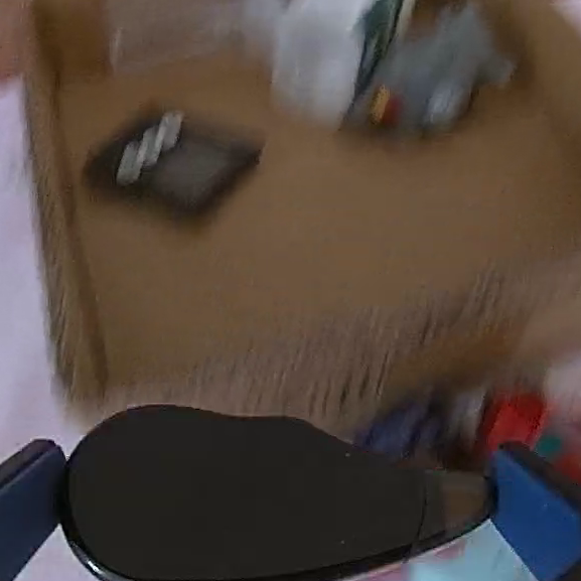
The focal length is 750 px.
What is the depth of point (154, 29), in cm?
35.1
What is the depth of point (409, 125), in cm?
33.8
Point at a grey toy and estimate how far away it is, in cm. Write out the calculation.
Pixel: (425, 86)
Edges: (396, 44), (454, 124)
Apparent size = √((454 - 396)² + (124 - 44)²) = 99 px
True size ≈ 4.5 cm
Distance from the camera = focal length × true size / apparent size = 750 × 4.5 / 99 = 34.1 cm
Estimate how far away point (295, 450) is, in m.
0.143
